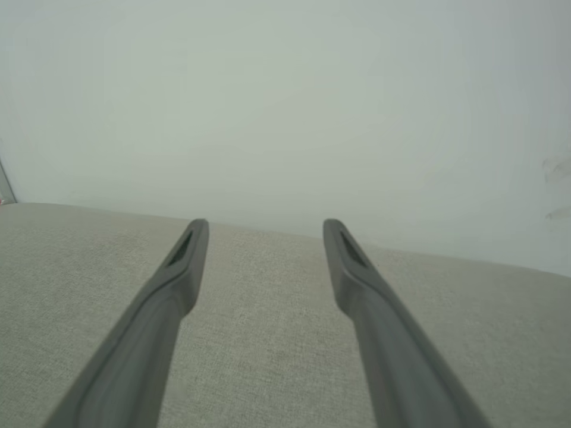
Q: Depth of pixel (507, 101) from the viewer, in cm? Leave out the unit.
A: 51
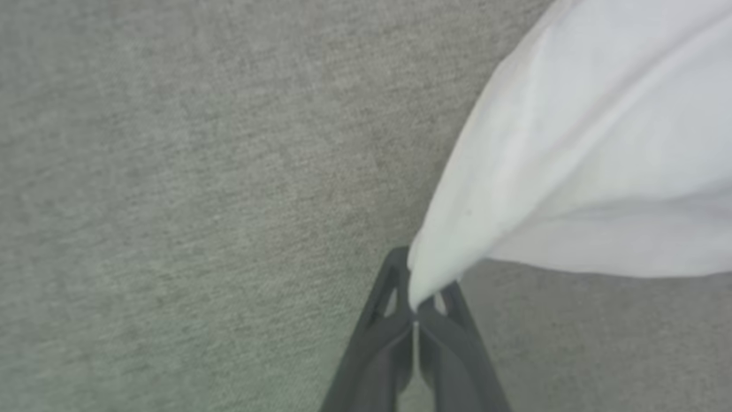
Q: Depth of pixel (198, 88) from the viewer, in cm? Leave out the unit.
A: 12
